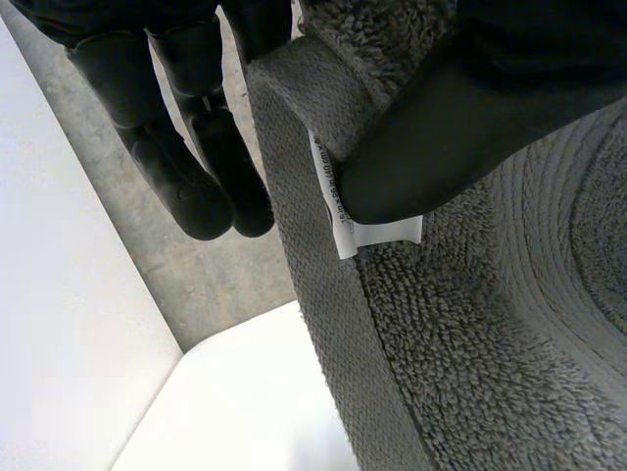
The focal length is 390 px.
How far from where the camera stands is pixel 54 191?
0.474 metres

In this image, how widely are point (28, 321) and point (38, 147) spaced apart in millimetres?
242

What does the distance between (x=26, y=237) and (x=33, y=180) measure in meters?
0.087

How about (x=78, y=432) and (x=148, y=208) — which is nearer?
(x=78, y=432)

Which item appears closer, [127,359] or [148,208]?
[127,359]

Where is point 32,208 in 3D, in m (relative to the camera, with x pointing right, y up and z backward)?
(-0.315, 0.034, -0.426)

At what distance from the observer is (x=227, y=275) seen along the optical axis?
59.9cm

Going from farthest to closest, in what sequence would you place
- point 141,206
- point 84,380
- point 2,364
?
point 141,206, point 84,380, point 2,364

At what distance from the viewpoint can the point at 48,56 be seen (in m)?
0.530

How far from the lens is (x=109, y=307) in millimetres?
480

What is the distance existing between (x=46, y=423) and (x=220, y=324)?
0.293m

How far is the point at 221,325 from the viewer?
611 millimetres

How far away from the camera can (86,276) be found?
0.465 meters

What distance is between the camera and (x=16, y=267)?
372 millimetres

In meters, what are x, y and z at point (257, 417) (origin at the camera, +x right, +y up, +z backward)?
(-0.052, -0.163, -0.348)

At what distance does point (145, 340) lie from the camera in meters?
0.523

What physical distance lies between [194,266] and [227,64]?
0.301 m
